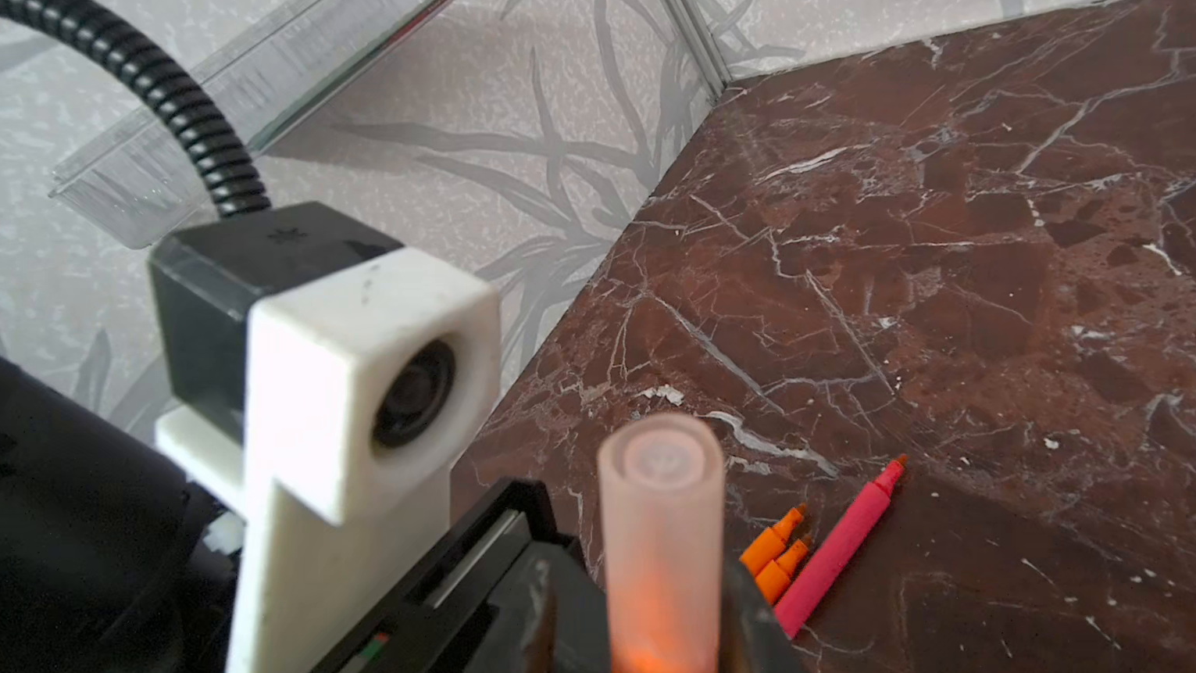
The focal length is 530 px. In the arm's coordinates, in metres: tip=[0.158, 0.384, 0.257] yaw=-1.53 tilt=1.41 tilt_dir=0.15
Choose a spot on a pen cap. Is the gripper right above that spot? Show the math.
Pen cap: at (661, 626)
Where the gripper would land: (622, 582)
Gap right in the picture ≈ 0.017 m
Gap up in the picture ≈ -0.016 m
Picture right, in the arm's axes = (cos(yaw), sin(yaw)) = (cos(-1.53), sin(-1.53)) = (0.041, -0.999)
Picture up, in the arm's axes = (-sin(yaw), cos(yaw)) = (0.999, 0.041)
Move = gap right × picture right + gap up × picture up = 0.017 × (0.041, -0.999) + (-0.016) × (0.999, 0.041) = (-0.015, -0.018) m
Goal = tip + move = (0.158, 0.384) + (-0.015, -0.018) = (0.143, 0.366) m
Length of the move = √((-0.015)² + (-0.018)²) = 0.023 m
Lined up (within 0.02 m)? 0.023 ≥ 0.02, so no
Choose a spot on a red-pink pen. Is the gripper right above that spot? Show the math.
Red-pink pen: at (828, 561)
Where the gripper would land: (622, 582)
Gap right in the picture ≈ -0.019 m, ignoring height (the point only appears right of the landing spot because of the viewpoint)
Gap up in the picture ≈ 0.100 m
Picture right, in the arm's axes = (cos(yaw), sin(yaw)) = (cos(-1.53), sin(-1.53)) = (0.041, -0.999)
Picture up, in the arm's axes = (-sin(yaw), cos(yaw)) = (0.999, 0.041)
Move = gap right × picture right + gap up × picture up = -0.019 × (0.041, -0.999) + 0.100 × (0.999, 0.041) = (0.099, 0.023) m
Goal = tip + move = (0.158, 0.384) + (0.099, 0.023) = (0.257, 0.407) m
Length of the move = √(0.099² + 0.023²) = 0.102 m
Lined up (within 0.02 m)? 0.102 ≥ 0.02, so no
